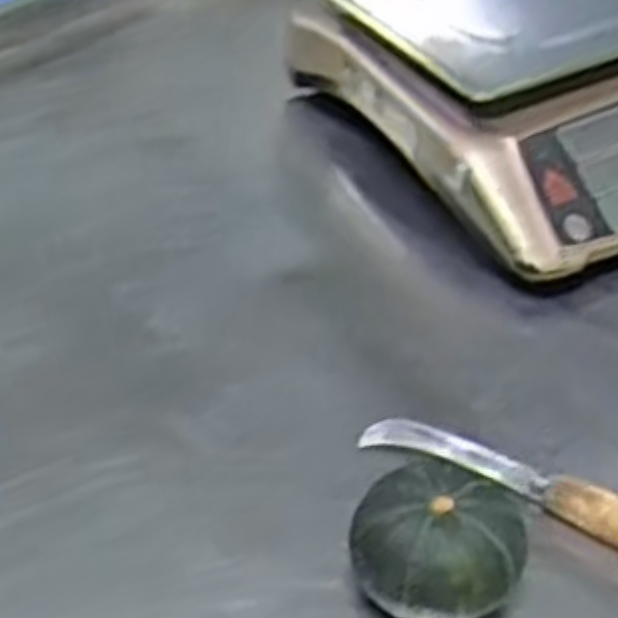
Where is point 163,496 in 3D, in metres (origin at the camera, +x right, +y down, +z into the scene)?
(-0.086, 0.111, 0.741)

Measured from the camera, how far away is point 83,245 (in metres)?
0.909

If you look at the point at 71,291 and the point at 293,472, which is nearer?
the point at 293,472

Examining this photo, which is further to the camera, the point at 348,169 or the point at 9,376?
the point at 348,169

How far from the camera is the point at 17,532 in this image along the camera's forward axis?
735 mm

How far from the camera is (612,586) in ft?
2.297

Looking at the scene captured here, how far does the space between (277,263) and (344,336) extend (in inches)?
4.08

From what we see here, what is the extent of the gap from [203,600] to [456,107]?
0.394 meters

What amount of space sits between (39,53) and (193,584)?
54.1 cm

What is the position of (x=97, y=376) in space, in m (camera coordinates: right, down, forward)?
(-0.135, 0.043, 0.810)

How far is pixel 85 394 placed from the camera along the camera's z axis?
31.54 inches

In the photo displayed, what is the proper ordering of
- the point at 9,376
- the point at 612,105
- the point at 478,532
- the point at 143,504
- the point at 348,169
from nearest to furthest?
the point at 478,532
the point at 143,504
the point at 9,376
the point at 612,105
the point at 348,169

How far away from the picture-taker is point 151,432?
775 mm

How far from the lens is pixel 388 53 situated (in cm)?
93.3

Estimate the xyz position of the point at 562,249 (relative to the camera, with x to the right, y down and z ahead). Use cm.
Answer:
(17.6, -4.1, 87.2)

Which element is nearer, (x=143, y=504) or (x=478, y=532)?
(x=478, y=532)

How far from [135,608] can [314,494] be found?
132 mm

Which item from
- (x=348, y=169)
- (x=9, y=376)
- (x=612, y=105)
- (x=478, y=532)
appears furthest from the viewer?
(x=348, y=169)

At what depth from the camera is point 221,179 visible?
100.8 cm

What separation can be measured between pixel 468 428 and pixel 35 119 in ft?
1.472

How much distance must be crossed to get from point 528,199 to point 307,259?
17.1 cm

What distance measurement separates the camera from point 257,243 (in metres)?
0.944

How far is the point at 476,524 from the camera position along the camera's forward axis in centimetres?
65.0
